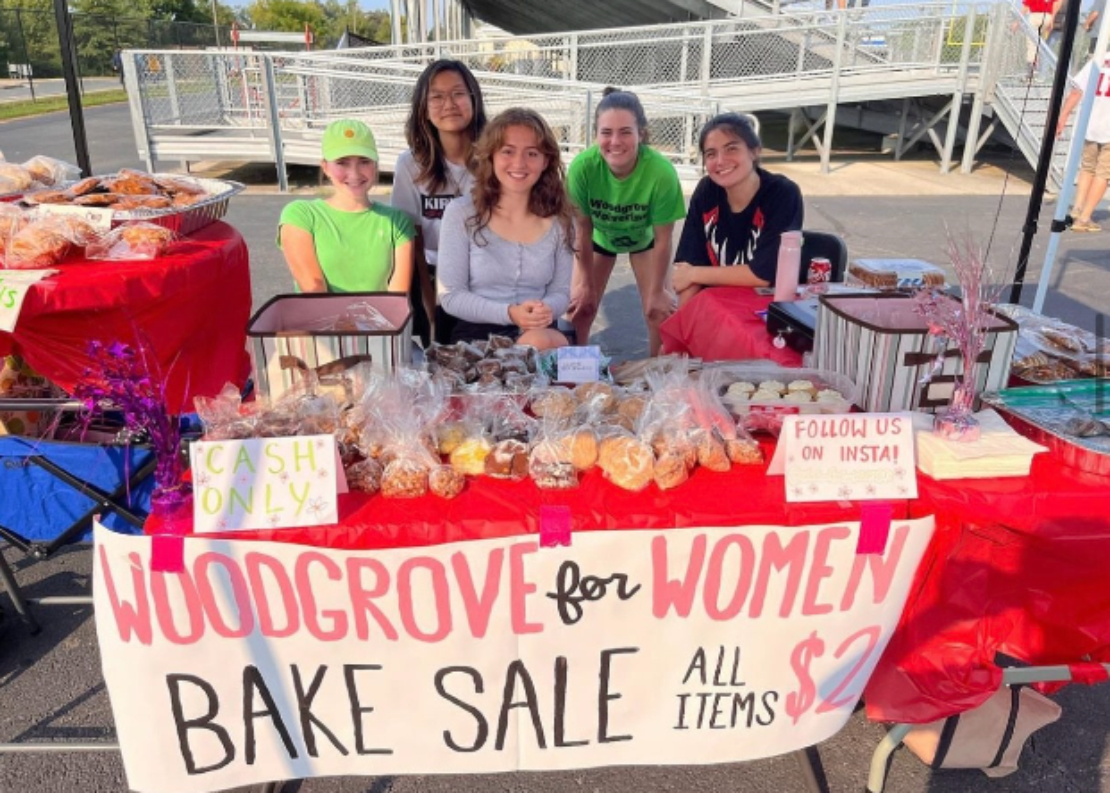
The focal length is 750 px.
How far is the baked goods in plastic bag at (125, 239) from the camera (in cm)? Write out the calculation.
Endpoints: (89, 243), (172, 243)
Actual span ≈ 26.1 cm
Span in pixels = 172 - 89 = 83 px
Distance = focal length · actual span / span in pixels = 750 · 26.1 / 83 = 235.8 cm
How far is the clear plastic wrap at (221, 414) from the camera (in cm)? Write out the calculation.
Endpoints: (196, 410), (257, 410)
Actual span ≈ 13.4 cm
Span in pixels = 257 - 196 = 61 px
Distance = focal length · actual span / span in pixels = 750 · 13.4 / 61 = 164.8 cm
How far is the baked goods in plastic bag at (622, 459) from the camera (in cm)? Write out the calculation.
Endpoints: (626, 434), (626, 490)
Actual span ≈ 12.1 cm
Span in pixels = 490 - 434 = 56 px
Distance = focal length · actual span / span in pixels = 750 · 12.1 / 56 = 162.1 cm
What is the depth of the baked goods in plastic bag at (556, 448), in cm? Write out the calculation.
Endpoints: (553, 417), (553, 488)
Actual span ≈ 15.7 cm
Span in pixels = 488 - 417 = 71 px
Distance = focal length · actual span / span in pixels = 750 · 15.7 / 71 = 165.8 cm
